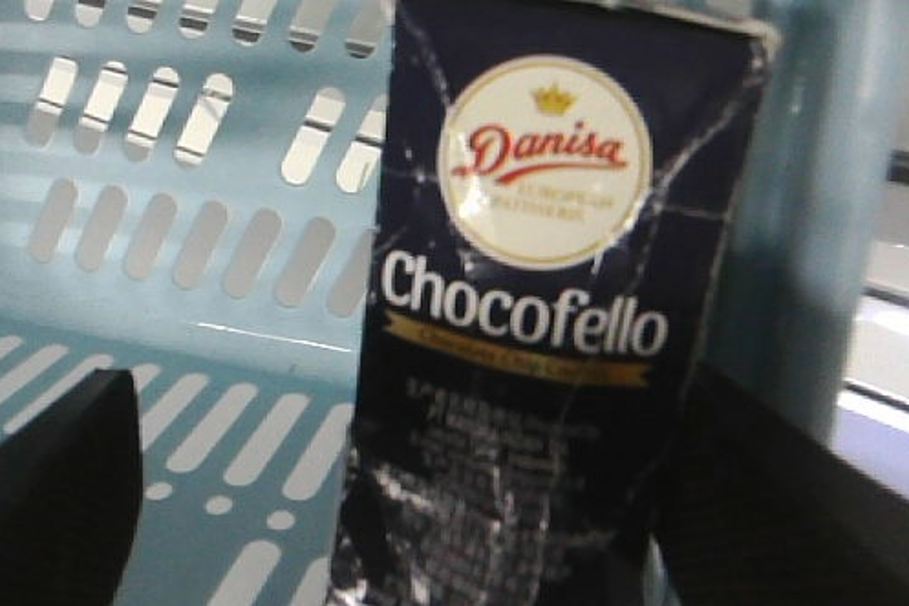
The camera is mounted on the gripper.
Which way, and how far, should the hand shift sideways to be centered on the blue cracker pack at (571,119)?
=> right 0.02 m
